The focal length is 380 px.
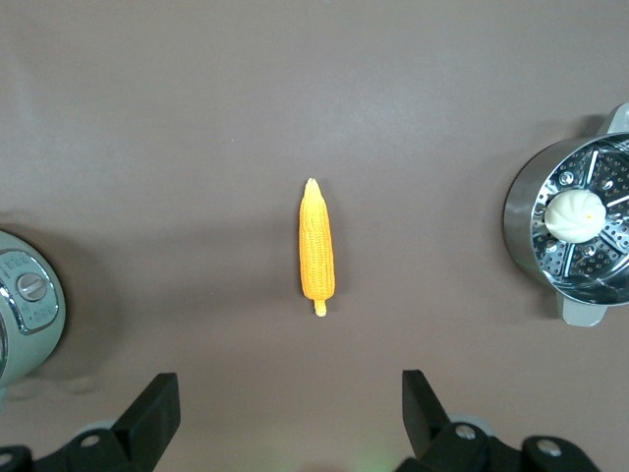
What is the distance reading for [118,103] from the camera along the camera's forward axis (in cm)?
55.3

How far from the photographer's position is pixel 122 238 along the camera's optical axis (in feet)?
1.94

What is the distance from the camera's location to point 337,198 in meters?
0.58

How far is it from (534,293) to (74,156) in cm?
74.1

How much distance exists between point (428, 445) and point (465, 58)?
55.6cm

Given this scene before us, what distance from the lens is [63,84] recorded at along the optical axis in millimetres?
549

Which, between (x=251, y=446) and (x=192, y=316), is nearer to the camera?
(x=192, y=316)

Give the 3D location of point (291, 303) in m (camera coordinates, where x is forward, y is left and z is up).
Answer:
(0.608, 0.041, -0.105)

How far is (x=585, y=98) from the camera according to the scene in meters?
0.54

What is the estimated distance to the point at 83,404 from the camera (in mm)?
644

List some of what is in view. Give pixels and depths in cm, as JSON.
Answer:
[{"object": "corn", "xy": [316, 247], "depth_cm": 54.7}]

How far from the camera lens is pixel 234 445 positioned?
65.7cm

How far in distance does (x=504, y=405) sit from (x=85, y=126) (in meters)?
0.80

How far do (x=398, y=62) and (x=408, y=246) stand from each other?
0.27 metres

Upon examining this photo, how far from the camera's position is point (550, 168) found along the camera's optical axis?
50.5 cm

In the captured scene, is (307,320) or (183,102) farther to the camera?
(307,320)

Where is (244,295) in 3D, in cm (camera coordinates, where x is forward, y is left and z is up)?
(60.6, 11.6, -9.2)
